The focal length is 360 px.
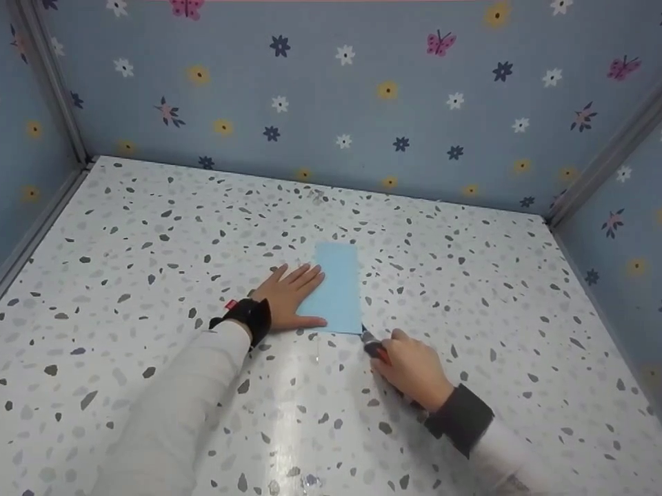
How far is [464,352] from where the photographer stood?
650 millimetres

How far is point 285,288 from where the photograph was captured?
0.64 meters

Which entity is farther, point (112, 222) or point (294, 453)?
point (112, 222)

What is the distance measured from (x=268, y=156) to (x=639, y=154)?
0.82 metres

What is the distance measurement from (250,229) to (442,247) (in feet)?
1.40

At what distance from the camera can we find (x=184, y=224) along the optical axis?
2.377 ft

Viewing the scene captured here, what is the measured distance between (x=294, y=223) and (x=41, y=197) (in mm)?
515

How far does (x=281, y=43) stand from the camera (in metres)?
0.68

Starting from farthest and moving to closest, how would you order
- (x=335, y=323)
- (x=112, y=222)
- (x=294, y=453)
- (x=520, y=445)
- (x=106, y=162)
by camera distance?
(x=106, y=162) > (x=112, y=222) > (x=335, y=323) > (x=294, y=453) > (x=520, y=445)

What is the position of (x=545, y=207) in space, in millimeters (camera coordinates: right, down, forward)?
(572, -109, 989)

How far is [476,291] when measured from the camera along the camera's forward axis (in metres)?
0.76

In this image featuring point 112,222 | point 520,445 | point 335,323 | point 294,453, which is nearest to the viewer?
point 520,445

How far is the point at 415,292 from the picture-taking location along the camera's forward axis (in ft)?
2.37

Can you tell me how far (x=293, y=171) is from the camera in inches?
34.74

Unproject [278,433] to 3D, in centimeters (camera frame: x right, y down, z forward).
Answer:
(-7.4, 26.0, 50.4)

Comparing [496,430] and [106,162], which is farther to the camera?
[106,162]

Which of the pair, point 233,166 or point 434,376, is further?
point 233,166

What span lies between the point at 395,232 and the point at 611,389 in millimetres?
487

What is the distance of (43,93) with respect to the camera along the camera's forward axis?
69.1 cm

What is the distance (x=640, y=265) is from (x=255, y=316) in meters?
0.80

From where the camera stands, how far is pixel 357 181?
2.971ft

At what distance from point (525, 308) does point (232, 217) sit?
0.63 m

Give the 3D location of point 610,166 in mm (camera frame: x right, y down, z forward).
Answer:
(647, -189, 864)
